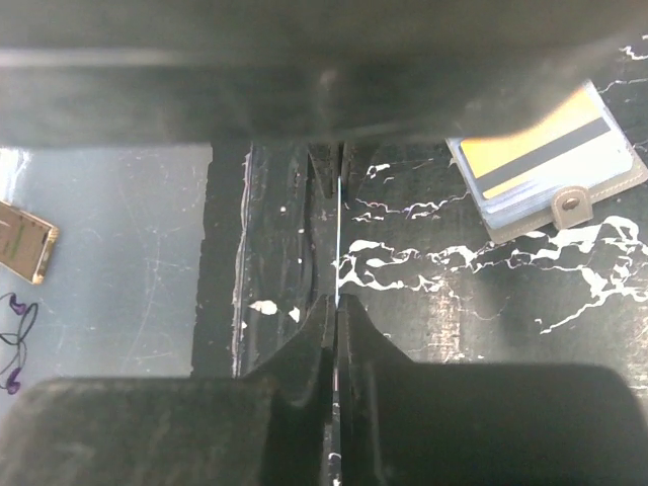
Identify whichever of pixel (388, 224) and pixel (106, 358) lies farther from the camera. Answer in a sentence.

In this photo, of pixel (388, 224) and pixel (106, 358), the more distant one is pixel (106, 358).

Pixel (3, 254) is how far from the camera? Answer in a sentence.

Relative to the camera, pixel (3, 254) sits at a depth of 0.62m.

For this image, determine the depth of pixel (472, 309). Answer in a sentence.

Pixel (472, 309) lies at roughly 0.31m from the camera.

